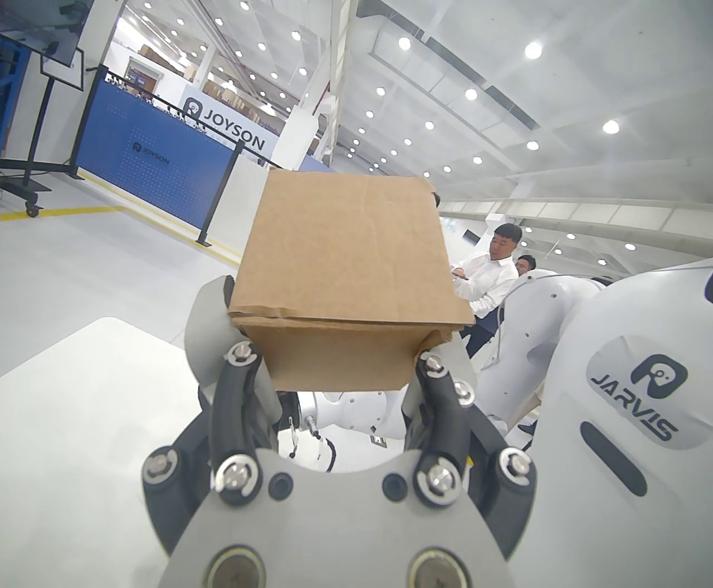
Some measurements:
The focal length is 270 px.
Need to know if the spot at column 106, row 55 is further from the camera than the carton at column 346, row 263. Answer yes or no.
yes
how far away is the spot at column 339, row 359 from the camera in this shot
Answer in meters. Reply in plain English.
From the viewpoint of this photo, the spot at column 339, row 359 is 0.107 meters away.
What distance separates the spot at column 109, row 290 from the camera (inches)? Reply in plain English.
Seen from the camera, the spot at column 109, row 290 lies at a depth of 61.9 inches.
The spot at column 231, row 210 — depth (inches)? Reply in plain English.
In camera coordinates, the spot at column 231, row 210 has a depth of 115.1 inches.
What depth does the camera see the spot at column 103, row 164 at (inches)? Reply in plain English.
From where the picture was taken, the spot at column 103, row 164 is about 103.7 inches away.
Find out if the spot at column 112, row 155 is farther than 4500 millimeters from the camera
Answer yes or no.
no
